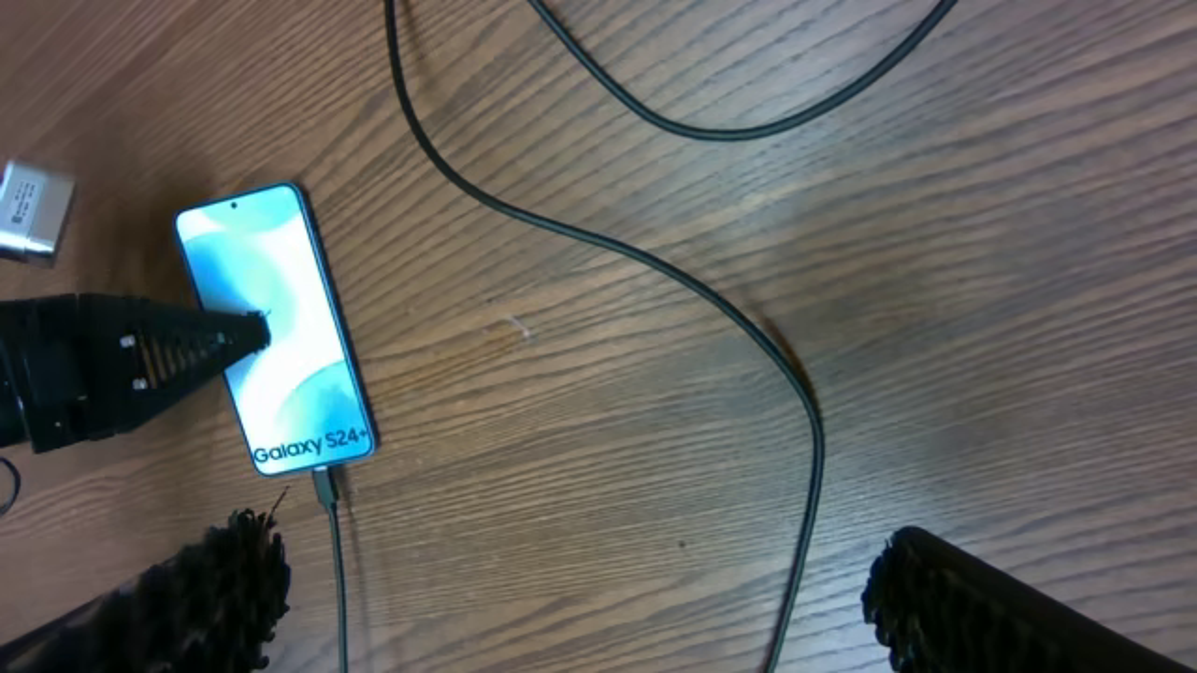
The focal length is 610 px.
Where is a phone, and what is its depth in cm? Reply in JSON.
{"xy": [247, 234], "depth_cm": 33.9}
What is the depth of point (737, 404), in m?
0.279
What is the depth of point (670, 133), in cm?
26.3
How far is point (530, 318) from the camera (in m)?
0.303
